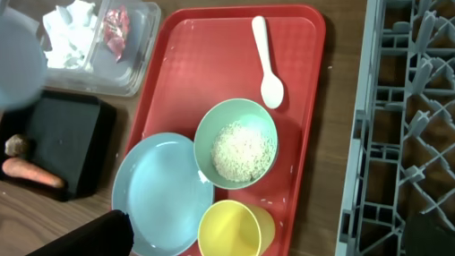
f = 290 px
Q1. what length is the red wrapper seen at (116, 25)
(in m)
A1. 0.085 m

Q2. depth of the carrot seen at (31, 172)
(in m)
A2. 0.522 m

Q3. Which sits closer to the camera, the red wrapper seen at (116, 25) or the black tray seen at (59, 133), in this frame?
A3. the red wrapper

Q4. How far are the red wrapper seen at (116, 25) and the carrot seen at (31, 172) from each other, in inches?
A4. 12.2 in

